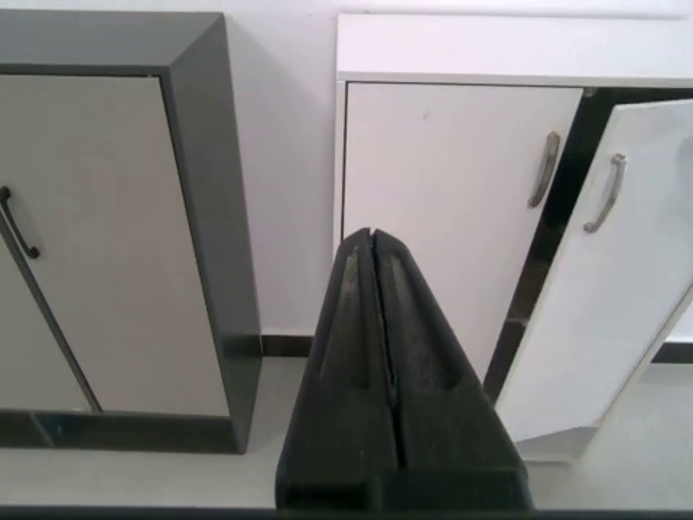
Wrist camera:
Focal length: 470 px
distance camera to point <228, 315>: 0.779 meters
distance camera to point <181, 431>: 0.913 meters
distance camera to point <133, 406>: 0.848 meters
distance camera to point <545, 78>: 0.489 meters
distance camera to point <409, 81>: 0.487 meters
